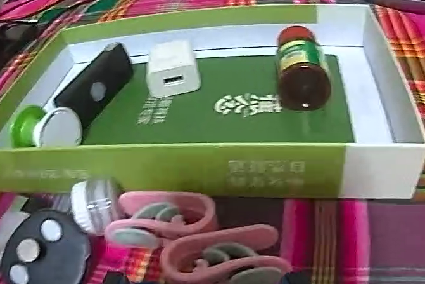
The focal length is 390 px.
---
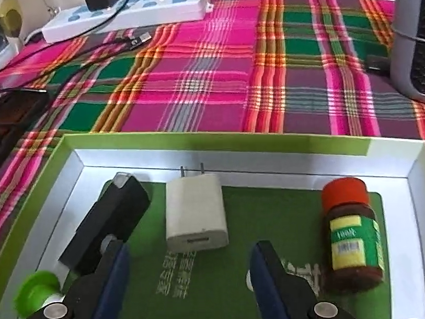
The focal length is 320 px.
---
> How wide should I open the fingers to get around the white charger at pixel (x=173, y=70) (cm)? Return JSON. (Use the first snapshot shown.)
{"result_cm": 3.2}
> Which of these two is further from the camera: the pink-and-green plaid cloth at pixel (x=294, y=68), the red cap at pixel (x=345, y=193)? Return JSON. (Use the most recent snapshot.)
{"result": "pink-and-green plaid cloth"}
